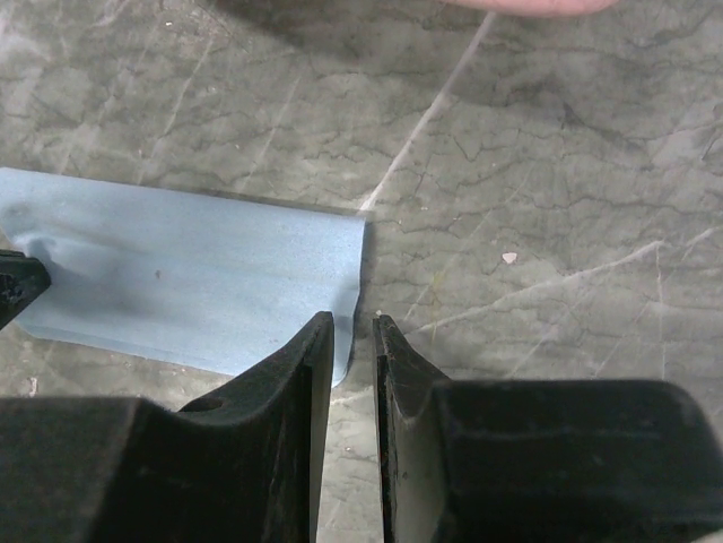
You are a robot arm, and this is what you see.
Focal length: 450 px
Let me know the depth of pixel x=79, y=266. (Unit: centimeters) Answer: 17.0cm
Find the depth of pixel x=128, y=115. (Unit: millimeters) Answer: 157mm
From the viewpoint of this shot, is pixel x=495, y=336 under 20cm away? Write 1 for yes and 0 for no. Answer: 1
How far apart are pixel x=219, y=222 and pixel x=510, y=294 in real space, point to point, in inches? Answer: 4.1in
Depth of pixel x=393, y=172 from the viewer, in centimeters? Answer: 14.7cm
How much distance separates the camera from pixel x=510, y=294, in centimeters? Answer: 14.9cm
